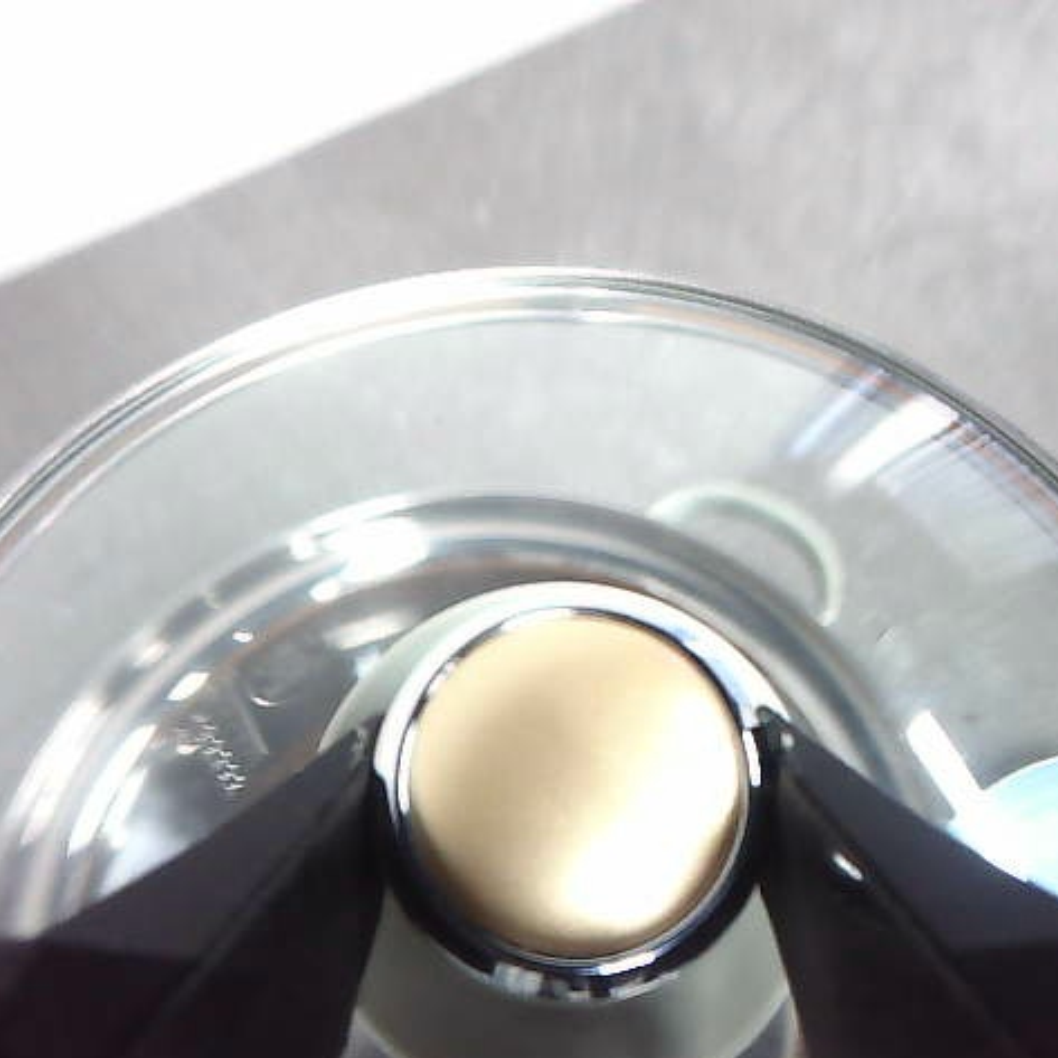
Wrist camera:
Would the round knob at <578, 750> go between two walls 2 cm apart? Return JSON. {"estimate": false}
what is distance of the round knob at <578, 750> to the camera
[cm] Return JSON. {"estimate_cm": 10.6}
